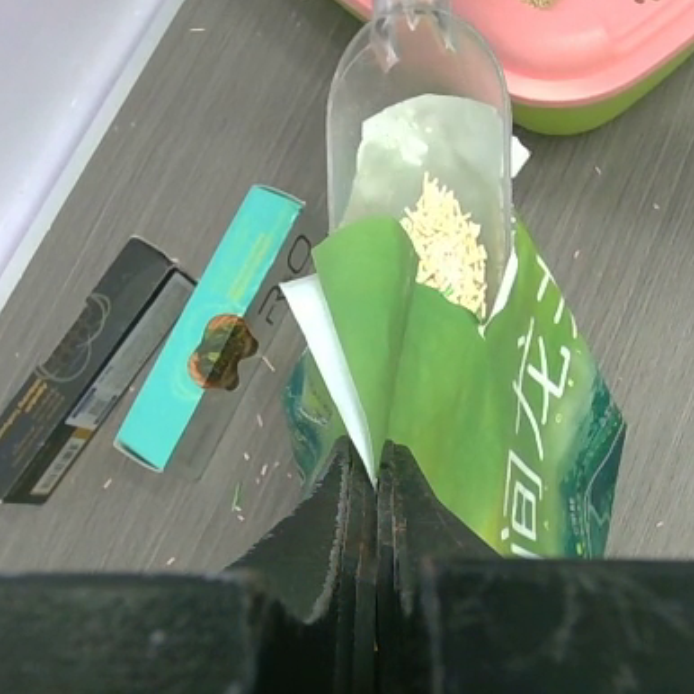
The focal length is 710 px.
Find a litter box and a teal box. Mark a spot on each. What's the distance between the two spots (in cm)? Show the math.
Litter box: pixel (581, 56), depth ≈ 37.0 cm
Teal box: pixel (222, 331), depth ≈ 43.2 cm
Gap across the image ≈ 24.8 cm
Depth gap = 43.2 − 37.0 = 6.2 cm
Total distance = √(gap across the image² + depth gap²) = √(24.8² + 6.2²) = 25.6 cm
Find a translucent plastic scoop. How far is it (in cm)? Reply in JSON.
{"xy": [418, 97], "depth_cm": 21.3}
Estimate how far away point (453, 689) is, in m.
0.032
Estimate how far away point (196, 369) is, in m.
0.428
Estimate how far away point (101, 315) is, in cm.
45.4
